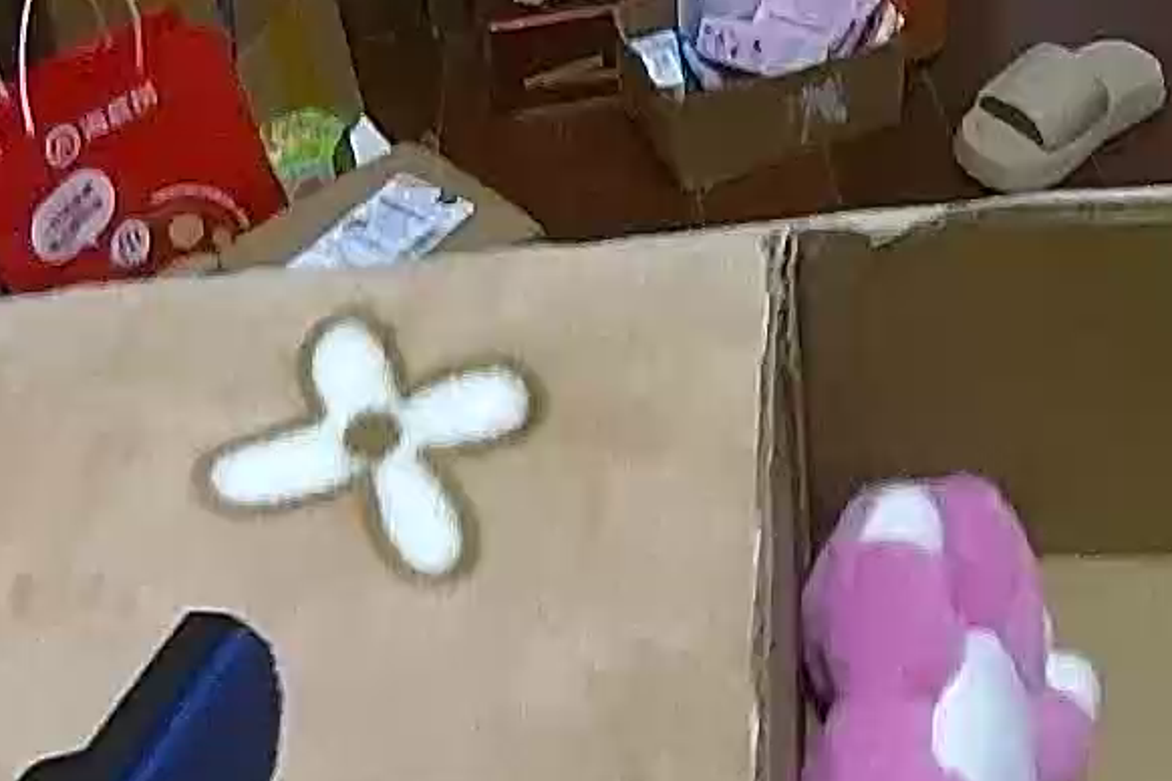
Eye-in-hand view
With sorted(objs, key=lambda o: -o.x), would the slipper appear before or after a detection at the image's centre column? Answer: before
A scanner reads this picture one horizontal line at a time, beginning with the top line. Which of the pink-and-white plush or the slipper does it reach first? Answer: the slipper
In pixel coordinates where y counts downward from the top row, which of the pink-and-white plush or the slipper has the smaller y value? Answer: the slipper
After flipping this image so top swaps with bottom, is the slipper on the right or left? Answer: right
